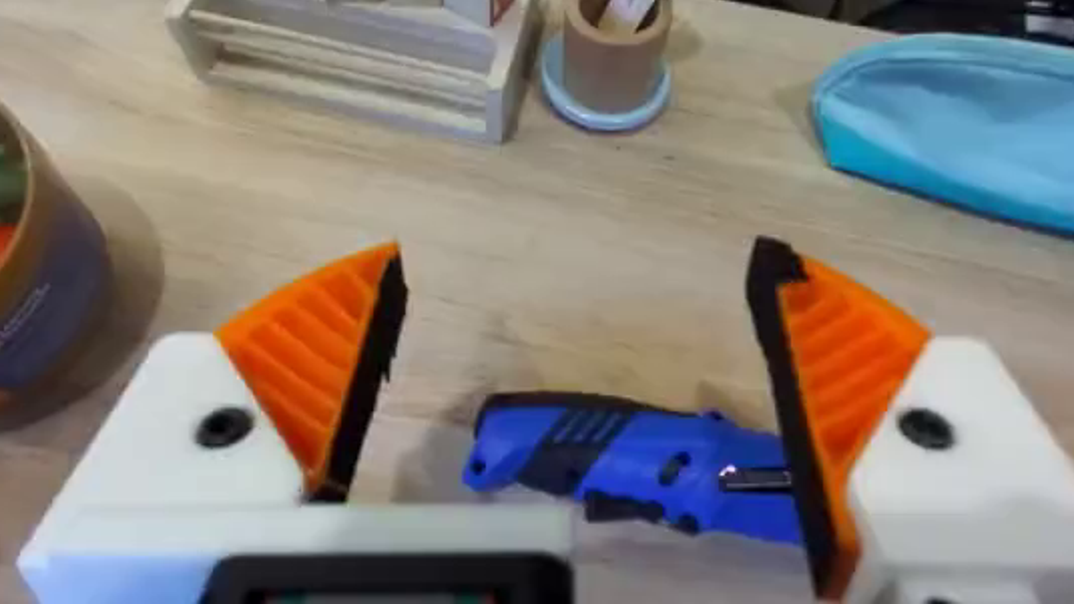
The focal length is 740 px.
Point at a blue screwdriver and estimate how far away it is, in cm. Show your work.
Location: (631, 466)
Edge pixels: (632, 518), (647, 406)
Span in pixels = sqrt((647 - 632)**2 + (518 - 406)**2) = 113 px
Actual span ~ 4.7 cm
Distance from the camera = focal length * actual span / span in pixels = 740 * 4.7 / 113 = 30.8 cm
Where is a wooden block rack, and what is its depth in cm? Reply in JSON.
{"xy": [360, 11], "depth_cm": 39.7}
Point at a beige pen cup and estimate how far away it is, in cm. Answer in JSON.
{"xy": [615, 51], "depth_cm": 38.6}
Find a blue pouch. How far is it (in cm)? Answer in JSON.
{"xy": [1012, 113], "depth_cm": 38.9}
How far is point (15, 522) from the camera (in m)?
0.316
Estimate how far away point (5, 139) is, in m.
0.318
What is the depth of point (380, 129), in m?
0.426
